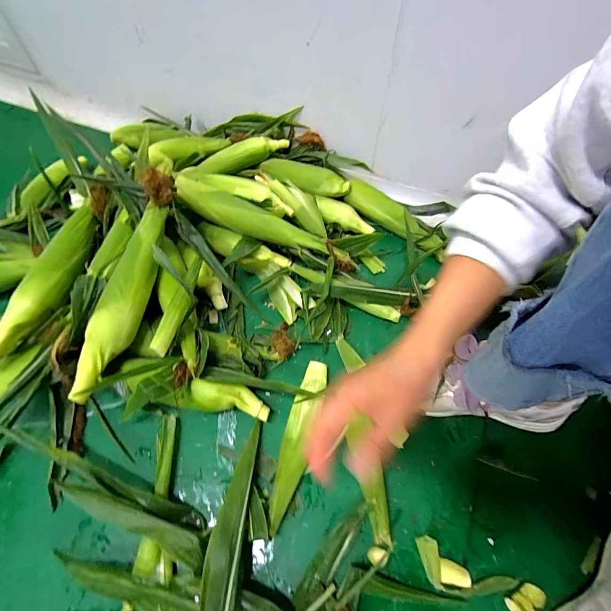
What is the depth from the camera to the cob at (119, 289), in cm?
45.9
